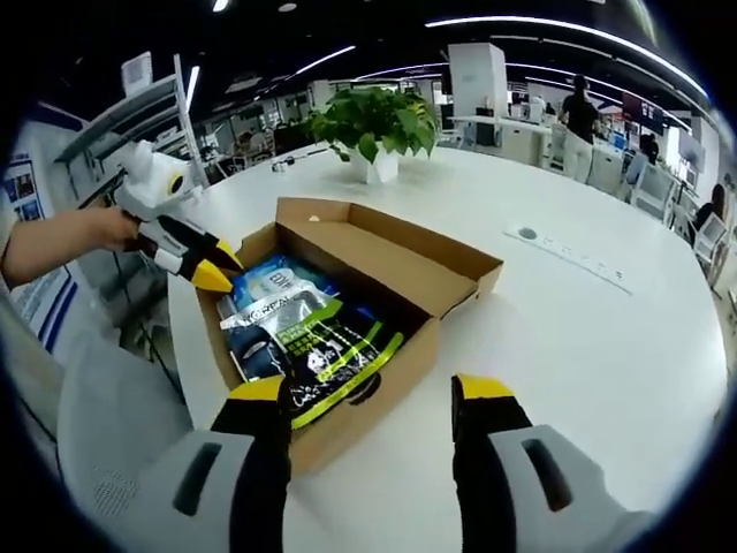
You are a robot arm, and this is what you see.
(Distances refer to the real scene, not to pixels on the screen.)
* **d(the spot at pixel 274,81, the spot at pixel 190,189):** 17.8 ft
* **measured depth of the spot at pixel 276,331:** 0.7 ft
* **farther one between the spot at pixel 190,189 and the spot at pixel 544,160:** The spot at pixel 544,160
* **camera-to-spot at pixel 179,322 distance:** 1.1 ft
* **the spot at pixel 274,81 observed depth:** 15.2 ft
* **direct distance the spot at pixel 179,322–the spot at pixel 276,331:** 0.9 ft
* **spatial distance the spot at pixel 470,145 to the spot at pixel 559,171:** 7.4 ft
